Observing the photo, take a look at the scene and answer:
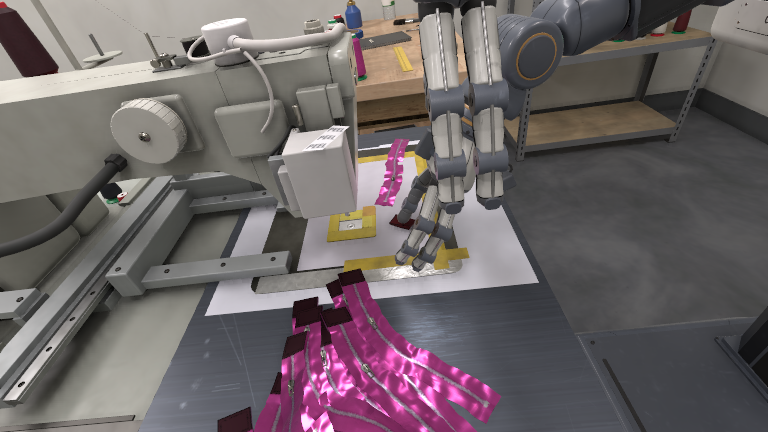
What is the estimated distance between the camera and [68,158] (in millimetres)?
383

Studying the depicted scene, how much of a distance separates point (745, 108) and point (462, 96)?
2.758 meters

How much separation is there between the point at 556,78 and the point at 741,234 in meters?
1.261

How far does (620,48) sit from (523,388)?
1.985 meters

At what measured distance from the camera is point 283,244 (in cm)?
52.5

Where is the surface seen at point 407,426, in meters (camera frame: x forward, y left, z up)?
(0.303, -0.020, -0.180)

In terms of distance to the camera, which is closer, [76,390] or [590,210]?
[76,390]

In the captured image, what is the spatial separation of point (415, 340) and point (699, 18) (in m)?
2.720

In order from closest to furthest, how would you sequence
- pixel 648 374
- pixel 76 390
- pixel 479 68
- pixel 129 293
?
pixel 479 68 < pixel 76 390 < pixel 129 293 < pixel 648 374

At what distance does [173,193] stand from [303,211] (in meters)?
0.372

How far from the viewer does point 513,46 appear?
0.331m

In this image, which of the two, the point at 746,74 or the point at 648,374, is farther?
the point at 746,74

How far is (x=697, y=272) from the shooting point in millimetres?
1334

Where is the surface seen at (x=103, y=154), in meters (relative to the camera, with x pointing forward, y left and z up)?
(0.383, 0.304, 0.067)

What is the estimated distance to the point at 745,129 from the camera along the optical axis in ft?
6.605

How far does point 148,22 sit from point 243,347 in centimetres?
227.8

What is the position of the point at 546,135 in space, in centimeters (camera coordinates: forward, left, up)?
(208.6, -95.9, 47.5)

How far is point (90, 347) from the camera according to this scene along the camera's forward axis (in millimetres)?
432

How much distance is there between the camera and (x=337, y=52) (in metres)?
0.338

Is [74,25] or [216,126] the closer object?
[216,126]

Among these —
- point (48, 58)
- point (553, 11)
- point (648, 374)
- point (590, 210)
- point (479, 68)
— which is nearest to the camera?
point (479, 68)

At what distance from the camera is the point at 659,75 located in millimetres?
2209

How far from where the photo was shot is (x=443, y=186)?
206 millimetres
